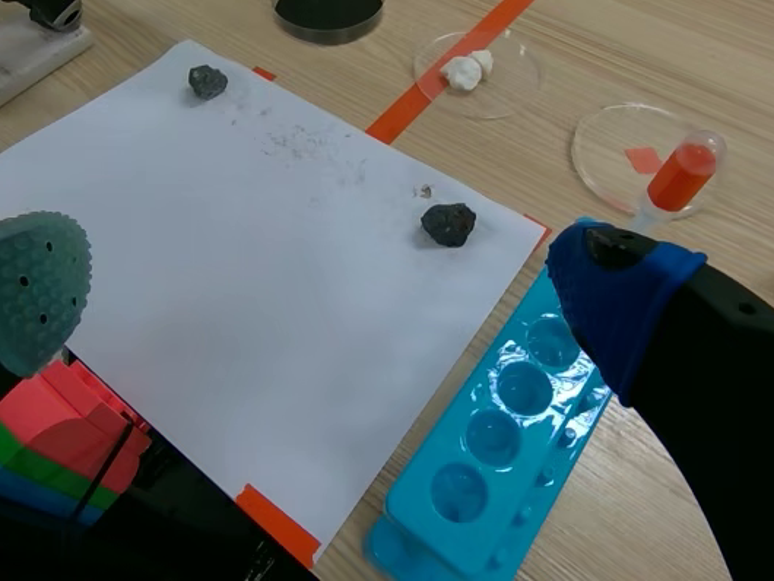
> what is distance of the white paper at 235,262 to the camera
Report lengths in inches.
~12.7 in.
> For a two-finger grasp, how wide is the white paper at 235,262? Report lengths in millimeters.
~213 mm.
